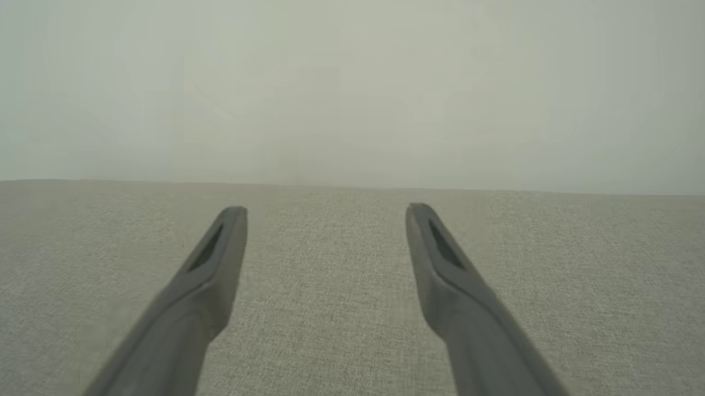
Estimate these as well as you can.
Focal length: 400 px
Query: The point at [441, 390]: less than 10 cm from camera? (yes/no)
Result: no
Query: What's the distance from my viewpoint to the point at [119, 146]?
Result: 0.644 m
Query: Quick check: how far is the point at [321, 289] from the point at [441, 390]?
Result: 0.101 m
